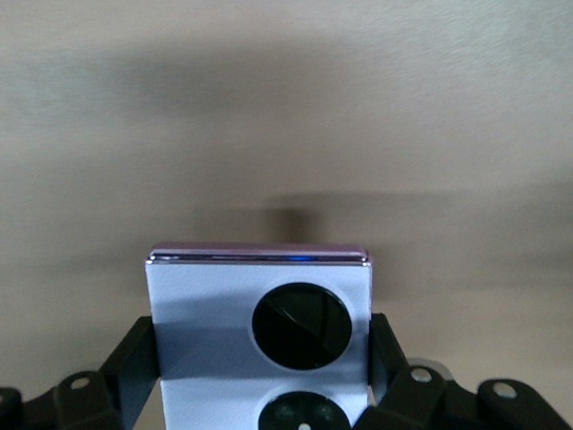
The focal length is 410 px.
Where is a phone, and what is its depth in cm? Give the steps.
Location: (262, 324)
Opposite edges: (156, 336), (367, 336)
Size in pixels = 367 - 156 = 211 px
Real size ≈ 7.0 cm
Distance from the camera = focal length × real size / size in pixels = 410 × 7.0 / 211 = 13.6 cm
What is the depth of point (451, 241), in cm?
18.5
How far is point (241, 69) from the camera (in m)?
0.172
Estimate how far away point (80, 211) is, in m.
0.197
